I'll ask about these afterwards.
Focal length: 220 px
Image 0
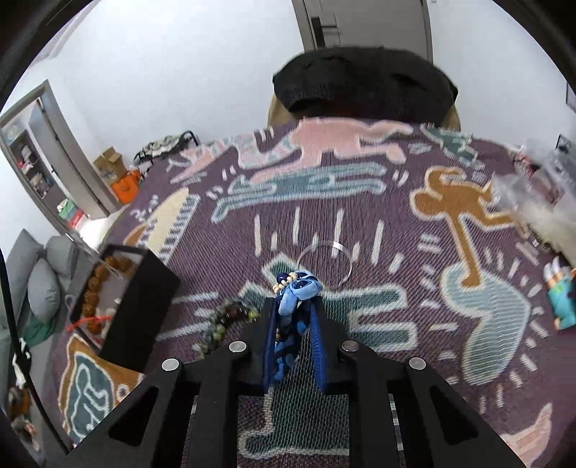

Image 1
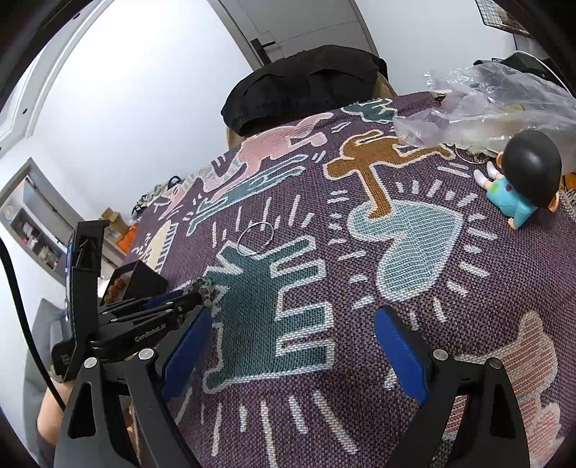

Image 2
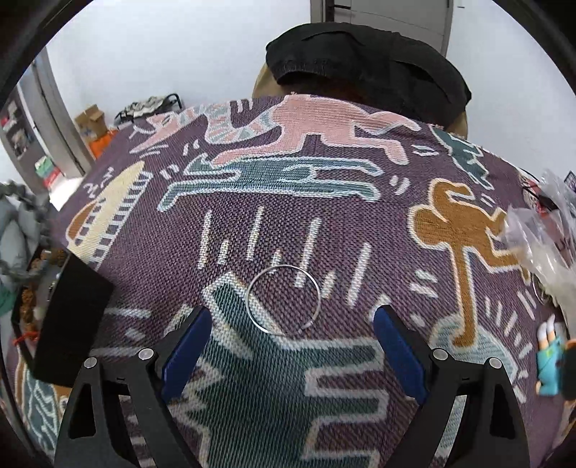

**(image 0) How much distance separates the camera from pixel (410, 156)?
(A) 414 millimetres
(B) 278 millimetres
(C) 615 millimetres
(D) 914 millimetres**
(B)

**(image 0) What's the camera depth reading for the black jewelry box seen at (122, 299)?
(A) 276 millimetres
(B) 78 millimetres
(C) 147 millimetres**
(C)

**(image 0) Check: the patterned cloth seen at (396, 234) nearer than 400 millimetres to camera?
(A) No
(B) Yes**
(B)

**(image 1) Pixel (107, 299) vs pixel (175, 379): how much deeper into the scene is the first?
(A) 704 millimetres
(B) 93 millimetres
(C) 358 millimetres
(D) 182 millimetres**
(D)

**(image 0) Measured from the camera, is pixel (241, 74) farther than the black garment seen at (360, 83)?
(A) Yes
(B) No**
(A)

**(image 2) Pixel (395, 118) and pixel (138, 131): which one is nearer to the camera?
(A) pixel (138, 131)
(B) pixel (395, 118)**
(B)

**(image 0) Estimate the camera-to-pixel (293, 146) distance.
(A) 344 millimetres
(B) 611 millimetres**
(A)

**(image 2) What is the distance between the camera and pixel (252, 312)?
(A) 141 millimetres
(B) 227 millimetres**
(A)

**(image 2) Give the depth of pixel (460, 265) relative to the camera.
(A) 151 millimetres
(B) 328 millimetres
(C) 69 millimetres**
(A)

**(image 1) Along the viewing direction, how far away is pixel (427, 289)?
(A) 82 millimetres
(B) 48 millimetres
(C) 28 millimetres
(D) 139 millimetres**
(D)

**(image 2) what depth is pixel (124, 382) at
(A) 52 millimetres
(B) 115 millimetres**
(A)

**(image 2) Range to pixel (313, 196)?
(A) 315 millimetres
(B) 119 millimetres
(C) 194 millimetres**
(C)

